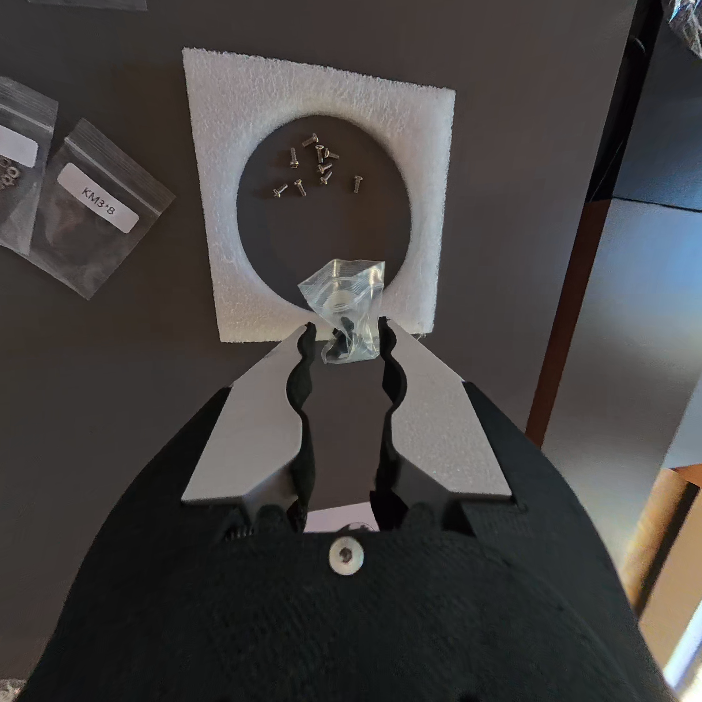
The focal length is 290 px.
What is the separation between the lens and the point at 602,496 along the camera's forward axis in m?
0.282

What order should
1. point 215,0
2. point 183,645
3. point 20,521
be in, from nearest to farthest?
point 183,645, point 215,0, point 20,521

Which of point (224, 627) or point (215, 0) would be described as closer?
point (224, 627)

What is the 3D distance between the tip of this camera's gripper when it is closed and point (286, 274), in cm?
4.3

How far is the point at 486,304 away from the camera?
0.191 metres

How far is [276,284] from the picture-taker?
0.510ft

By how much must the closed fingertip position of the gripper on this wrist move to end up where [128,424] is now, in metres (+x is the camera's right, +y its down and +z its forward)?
(-0.118, 0.053, 0.005)

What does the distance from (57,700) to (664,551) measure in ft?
12.908

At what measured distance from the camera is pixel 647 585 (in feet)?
8.413

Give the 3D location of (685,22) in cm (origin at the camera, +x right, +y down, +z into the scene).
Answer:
(18.6, -18.3, 16.4)

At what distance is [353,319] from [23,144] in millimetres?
147

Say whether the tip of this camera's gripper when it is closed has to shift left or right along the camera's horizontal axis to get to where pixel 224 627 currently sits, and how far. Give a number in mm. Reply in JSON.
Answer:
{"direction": "left", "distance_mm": 17}

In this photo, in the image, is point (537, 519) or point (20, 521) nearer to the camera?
point (537, 519)

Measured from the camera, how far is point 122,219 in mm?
132

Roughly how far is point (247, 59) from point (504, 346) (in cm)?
20.6

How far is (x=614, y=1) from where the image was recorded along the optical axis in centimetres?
15.6

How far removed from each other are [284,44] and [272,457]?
0.169 m

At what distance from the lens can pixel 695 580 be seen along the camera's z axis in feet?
7.332

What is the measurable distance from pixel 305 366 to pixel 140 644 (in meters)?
0.077

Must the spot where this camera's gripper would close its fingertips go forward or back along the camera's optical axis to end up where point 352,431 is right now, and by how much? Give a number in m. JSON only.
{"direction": "forward", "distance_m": 0.041}

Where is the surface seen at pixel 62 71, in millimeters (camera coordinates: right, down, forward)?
(-112, -108, 114)

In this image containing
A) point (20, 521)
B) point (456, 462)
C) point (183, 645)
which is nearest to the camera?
point (183, 645)

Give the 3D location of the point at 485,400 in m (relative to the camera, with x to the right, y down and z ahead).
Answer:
(0.040, 0.015, 0.088)

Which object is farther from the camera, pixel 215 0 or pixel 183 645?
pixel 215 0

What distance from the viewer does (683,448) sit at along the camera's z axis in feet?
3.214

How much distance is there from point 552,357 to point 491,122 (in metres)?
0.166

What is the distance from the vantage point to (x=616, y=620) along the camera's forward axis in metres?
0.046
